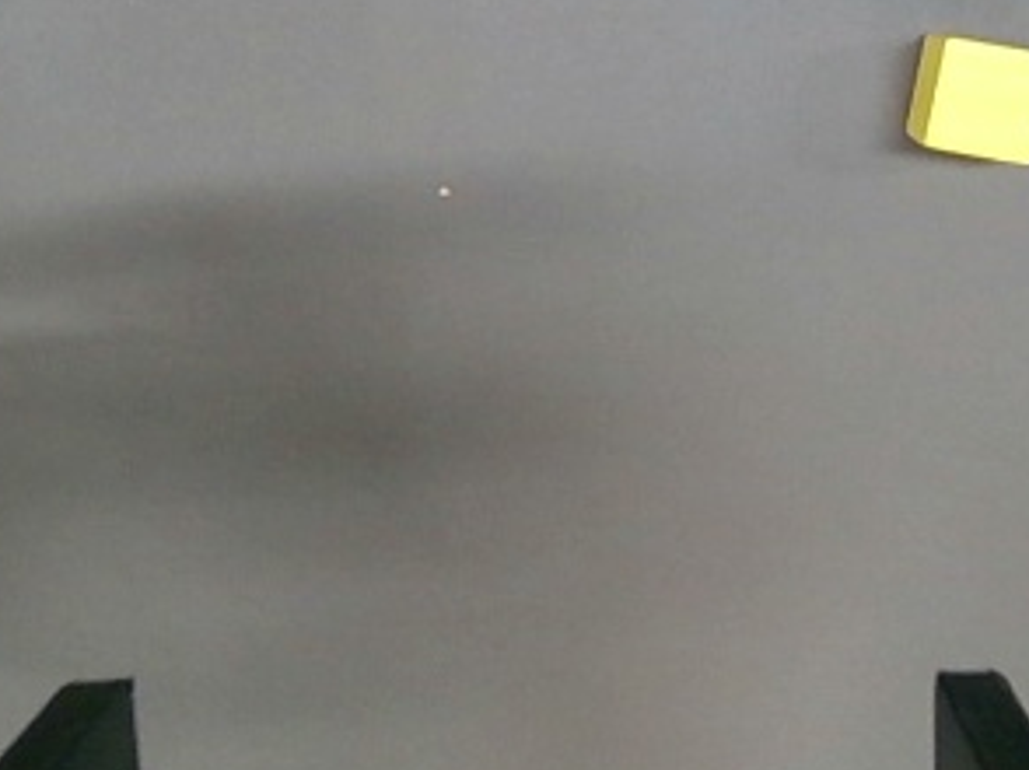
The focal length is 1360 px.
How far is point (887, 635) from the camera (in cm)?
68.1
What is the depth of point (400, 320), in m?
0.66
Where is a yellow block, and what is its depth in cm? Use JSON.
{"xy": [981, 96], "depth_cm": 58.8}
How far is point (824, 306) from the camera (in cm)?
65.3
